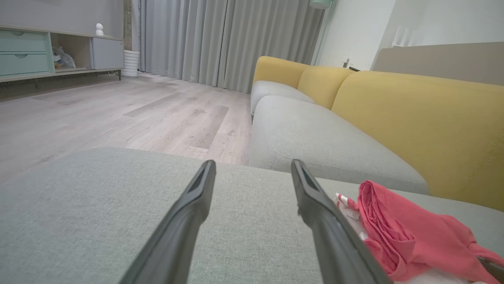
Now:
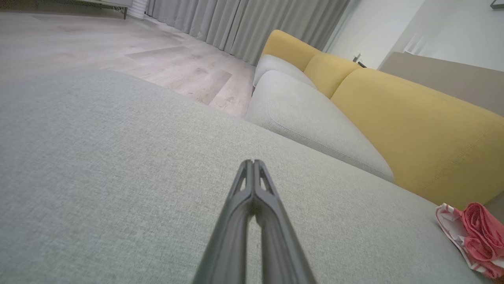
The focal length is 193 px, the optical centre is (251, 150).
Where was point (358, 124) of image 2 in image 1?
[368, 130]
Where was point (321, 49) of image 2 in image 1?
[309, 63]
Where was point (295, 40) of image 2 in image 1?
[282, 61]
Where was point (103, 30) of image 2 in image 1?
[100, 96]
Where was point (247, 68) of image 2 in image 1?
[242, 97]
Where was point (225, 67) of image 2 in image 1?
[221, 102]
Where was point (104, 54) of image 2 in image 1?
[103, 118]
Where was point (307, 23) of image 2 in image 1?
[289, 43]
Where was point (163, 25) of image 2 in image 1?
[156, 77]
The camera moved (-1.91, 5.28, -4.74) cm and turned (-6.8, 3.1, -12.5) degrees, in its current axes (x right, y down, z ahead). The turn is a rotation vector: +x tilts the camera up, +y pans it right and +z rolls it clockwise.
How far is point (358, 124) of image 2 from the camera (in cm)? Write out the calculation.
Same point in image 1: (368, 130)
Lens distortion: small
Without the rotation = (368, 130) rotated by (6.8, -3.1, 12.5) degrees = (359, 132)
Disparity in y = 132 - 124 = 8 px, too small to triangulate
Depth by eye ≈ 110.9 cm
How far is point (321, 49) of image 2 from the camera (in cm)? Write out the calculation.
Same point in image 1: (309, 63)
Lens distortion: small
Without the rotation = (309, 63) rotated by (6.8, -3.1, 12.5) degrees = (321, 50)
Disparity in y = 50 - 49 = 1 px, too small to triangulate
Depth by eye ≈ 324.7 cm
